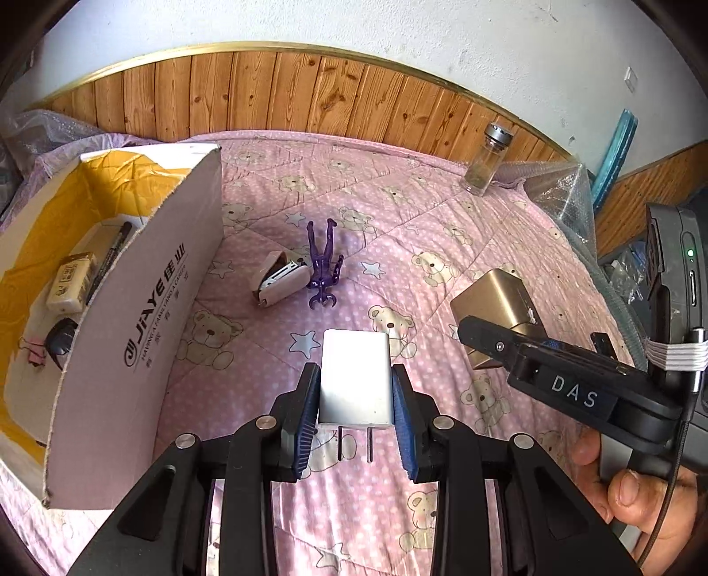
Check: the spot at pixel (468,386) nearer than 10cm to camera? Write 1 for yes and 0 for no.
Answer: 0
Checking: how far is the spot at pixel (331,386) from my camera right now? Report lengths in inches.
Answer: I'd say 4.2in.
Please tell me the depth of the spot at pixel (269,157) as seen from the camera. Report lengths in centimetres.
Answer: The spot at pixel (269,157) sits about 44.8cm away.
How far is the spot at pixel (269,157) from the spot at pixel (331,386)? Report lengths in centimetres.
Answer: I'd say 48.1cm.
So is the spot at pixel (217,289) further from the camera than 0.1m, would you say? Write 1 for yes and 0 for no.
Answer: 1
